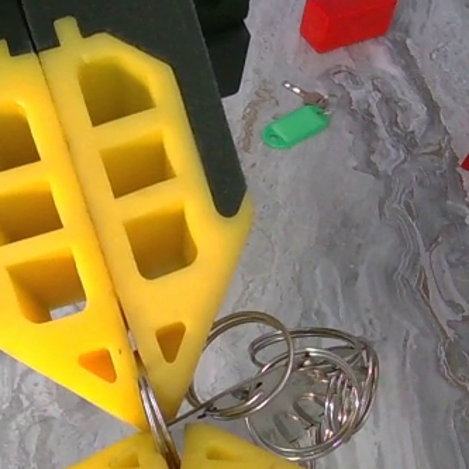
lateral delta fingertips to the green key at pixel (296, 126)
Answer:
Roughly 8.4 cm to the right.
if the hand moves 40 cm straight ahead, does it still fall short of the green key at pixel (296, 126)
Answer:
no
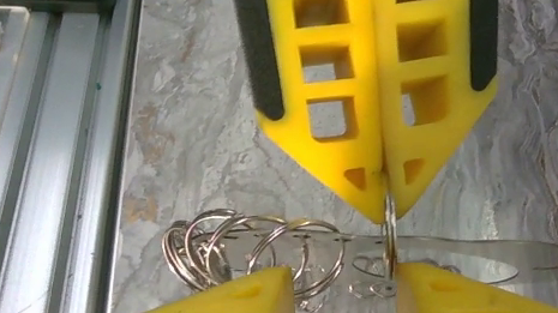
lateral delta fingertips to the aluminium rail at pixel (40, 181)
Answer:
Roughly 16.1 cm to the left.
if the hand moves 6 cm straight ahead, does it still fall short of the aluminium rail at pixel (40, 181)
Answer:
yes
